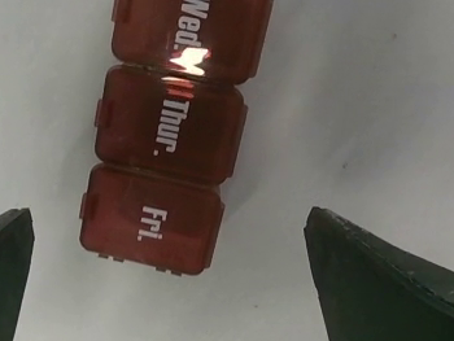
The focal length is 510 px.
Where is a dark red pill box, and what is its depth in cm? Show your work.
Location: (167, 125)
Edge pixels: (98, 110), (239, 139)
Apparent span = √((239 − 98)² + (139 − 110)²) = 144 px
Physical span ≈ 4.0 cm
Depth = focal length × physical span ÷ apparent span = 510 × 4.0 ÷ 144 = 14.2 cm
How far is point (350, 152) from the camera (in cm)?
16.0
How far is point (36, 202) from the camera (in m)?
0.177
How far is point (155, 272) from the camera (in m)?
0.178
